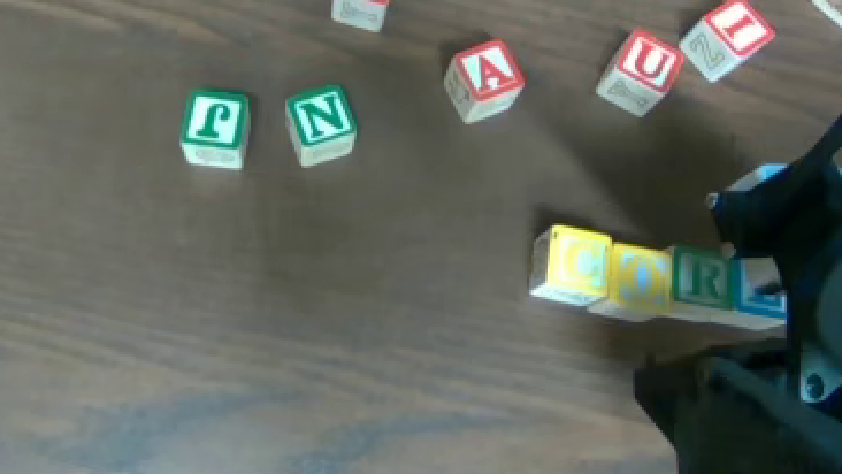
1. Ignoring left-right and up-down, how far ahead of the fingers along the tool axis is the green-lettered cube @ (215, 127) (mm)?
Roughly 266 mm ahead of the tips.
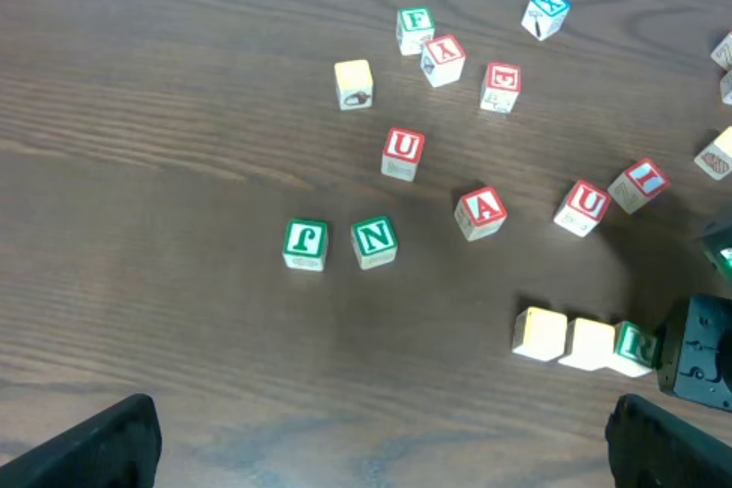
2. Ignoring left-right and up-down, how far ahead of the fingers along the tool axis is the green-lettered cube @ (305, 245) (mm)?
Roughly 265 mm ahead of the tips.
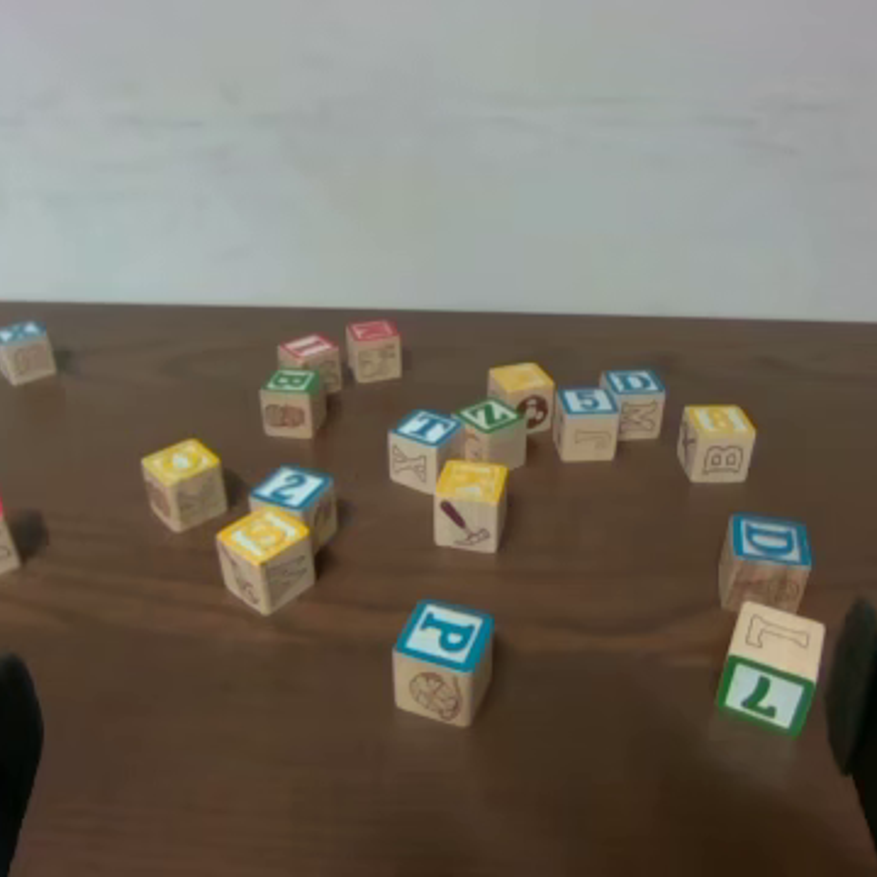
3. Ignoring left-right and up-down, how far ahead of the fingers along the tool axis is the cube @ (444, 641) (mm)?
Roughly 157 mm ahead of the tips.
